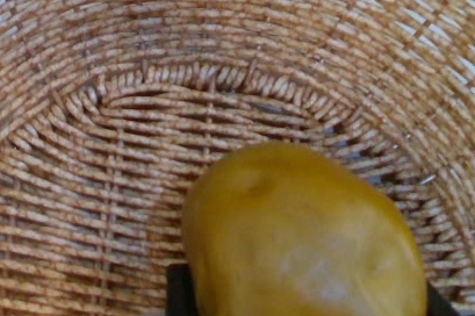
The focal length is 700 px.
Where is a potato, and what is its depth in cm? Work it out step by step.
Position in the image: (303, 256)
Opposite edges: (193, 275), (423, 275)
Span in the image = 423 - 193 = 230 px
Physical span ~ 5.0 cm
Depth = focal length * physical span / span in the image = 700 * 5.0 / 230 = 15.2 cm
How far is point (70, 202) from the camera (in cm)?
22.1
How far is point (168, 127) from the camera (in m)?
0.229
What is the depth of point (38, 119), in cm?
22.5
